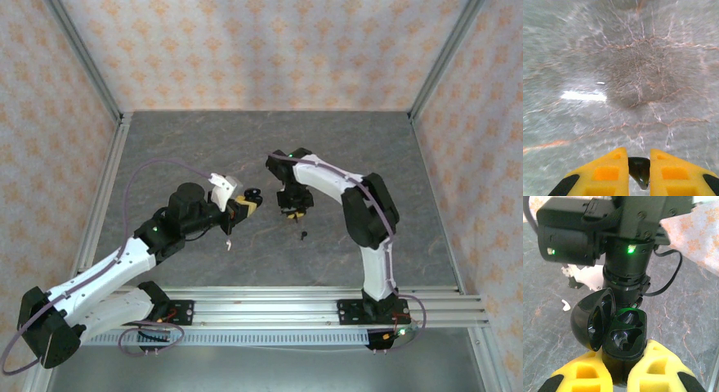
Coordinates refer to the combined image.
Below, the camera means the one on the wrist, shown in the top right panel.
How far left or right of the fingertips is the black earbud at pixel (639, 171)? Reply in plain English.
My estimate is 0.1 centimetres left.
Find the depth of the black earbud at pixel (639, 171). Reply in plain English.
8.8 centimetres from the camera.
